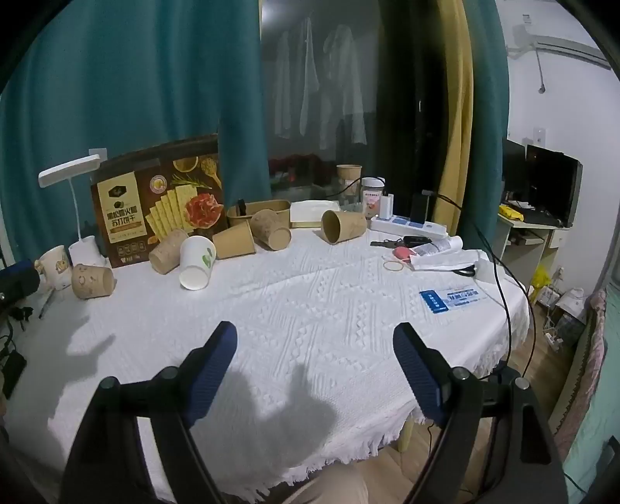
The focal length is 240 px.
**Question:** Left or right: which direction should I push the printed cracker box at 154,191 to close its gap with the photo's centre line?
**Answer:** right

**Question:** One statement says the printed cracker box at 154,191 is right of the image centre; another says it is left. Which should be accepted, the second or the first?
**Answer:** the second

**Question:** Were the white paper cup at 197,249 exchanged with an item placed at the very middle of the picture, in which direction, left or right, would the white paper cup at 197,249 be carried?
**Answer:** right

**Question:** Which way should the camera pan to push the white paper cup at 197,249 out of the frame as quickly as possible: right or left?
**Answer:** right

